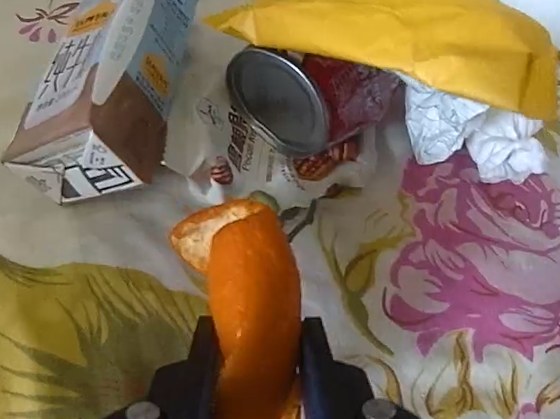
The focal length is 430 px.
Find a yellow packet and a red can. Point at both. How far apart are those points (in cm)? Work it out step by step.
Yellow packet: pixel (383, 13), depth ≈ 11.3 cm
Red can: pixel (306, 104), depth ≈ 15.3 cm
Difference in the image plane ≈ 2.7 cm
Depth difference = 15.3 − 11.3 = 4.0 cm
Total distance = √(difference in the image plane² + depth difference²) = √(2.7² + 4.0²) = 4.8 cm
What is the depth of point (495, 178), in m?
0.186
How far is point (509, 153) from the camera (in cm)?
17.2
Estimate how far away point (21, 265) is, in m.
0.143
